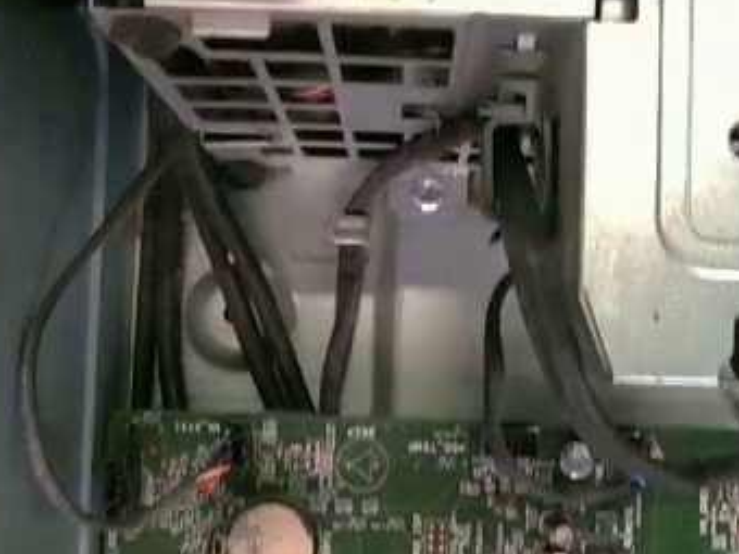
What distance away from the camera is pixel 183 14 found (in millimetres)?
135

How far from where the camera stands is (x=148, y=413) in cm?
20.5

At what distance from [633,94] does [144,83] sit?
12.9 cm

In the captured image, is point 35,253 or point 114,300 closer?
point 35,253

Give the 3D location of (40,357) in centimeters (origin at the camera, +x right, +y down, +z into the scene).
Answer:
(-6.5, 1.6, 17.3)

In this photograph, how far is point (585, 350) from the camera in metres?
0.13

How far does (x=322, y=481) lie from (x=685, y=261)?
109 millimetres

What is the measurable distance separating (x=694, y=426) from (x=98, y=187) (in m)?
0.15

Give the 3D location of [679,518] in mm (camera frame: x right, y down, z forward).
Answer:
(73, 57, 196)

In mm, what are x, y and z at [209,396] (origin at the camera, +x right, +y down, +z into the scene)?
(-40, 31, 220)

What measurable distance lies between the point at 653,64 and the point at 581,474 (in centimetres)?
10.5

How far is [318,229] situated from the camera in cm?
22.4

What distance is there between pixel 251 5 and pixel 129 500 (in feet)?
0.37

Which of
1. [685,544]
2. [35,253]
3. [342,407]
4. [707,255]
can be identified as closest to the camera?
[707,255]

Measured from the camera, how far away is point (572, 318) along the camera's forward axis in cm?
12.9

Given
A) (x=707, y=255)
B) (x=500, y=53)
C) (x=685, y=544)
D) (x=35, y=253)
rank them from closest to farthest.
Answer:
1. (x=707, y=255)
2. (x=500, y=53)
3. (x=35, y=253)
4. (x=685, y=544)

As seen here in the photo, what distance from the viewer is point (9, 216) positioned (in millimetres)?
162

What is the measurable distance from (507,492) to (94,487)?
3.75 inches

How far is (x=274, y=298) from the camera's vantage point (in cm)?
21.8

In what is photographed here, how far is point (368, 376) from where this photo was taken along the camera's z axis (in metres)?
0.22

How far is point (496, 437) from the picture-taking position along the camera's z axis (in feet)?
0.64

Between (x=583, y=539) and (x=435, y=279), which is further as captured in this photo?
(x=435, y=279)

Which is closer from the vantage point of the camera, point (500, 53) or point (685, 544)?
point (500, 53)
